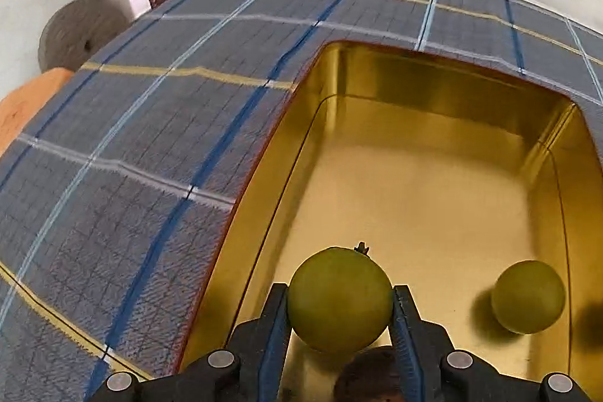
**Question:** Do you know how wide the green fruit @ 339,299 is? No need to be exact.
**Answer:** I'd say 3 cm.

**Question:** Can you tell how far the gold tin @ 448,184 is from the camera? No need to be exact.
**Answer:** It's roughly 20 cm from the lens.

